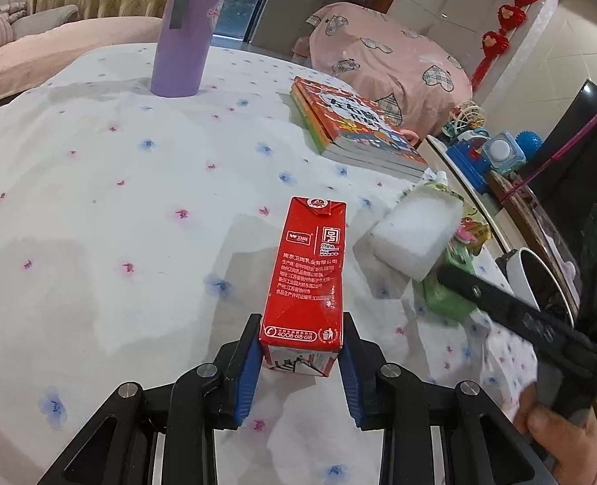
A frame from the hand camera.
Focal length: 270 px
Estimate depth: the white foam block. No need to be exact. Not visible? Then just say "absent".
~184 mm
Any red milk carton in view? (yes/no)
yes
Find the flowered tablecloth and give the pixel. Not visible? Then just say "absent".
x=114, y=227
